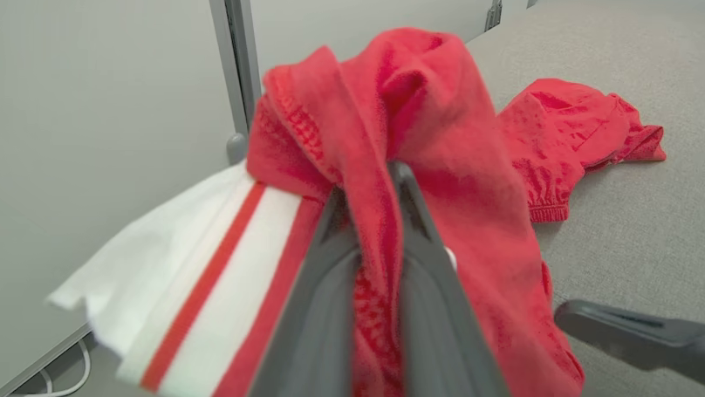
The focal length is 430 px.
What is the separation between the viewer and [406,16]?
1028 mm

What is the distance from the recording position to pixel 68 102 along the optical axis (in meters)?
0.52

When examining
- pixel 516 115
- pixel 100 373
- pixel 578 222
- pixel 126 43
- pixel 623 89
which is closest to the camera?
pixel 578 222

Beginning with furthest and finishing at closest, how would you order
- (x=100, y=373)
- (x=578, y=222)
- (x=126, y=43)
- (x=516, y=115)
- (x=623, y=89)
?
(x=100, y=373)
(x=623, y=89)
(x=126, y=43)
(x=516, y=115)
(x=578, y=222)

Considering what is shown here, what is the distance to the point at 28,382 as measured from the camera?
69.3 centimetres

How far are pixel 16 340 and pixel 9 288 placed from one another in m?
0.09

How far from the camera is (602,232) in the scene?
412mm

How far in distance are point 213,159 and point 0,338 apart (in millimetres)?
364

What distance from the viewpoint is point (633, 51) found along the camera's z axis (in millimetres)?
694

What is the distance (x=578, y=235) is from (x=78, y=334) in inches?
27.77

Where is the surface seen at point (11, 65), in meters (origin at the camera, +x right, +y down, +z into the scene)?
(-0.365, -0.142, 0.456)

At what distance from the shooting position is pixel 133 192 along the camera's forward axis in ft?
2.13

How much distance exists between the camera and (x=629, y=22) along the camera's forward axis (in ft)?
2.66

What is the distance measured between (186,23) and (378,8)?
48.2cm

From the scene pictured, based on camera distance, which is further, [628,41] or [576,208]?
[628,41]

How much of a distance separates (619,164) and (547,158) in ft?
0.47

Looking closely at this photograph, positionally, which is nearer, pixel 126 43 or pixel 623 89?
pixel 126 43

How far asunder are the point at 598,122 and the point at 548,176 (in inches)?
4.34

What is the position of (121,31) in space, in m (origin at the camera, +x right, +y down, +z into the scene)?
(-0.290, -0.209, 0.529)

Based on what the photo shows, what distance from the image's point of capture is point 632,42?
2.376ft

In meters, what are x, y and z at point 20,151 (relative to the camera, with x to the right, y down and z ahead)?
(-0.382, -0.055, 0.504)

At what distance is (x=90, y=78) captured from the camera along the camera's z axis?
1.727ft

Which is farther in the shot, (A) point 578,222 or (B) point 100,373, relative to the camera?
(B) point 100,373
